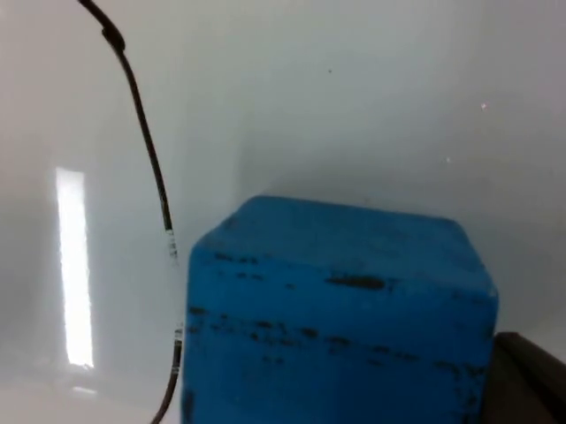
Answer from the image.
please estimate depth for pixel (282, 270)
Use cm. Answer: 9.2
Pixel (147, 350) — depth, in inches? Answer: 6.1
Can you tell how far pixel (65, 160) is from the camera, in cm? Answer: 14.8
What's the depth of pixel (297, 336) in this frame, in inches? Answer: 3.7
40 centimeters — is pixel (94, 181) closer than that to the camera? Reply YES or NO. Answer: YES
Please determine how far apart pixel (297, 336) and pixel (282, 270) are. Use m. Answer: 0.012
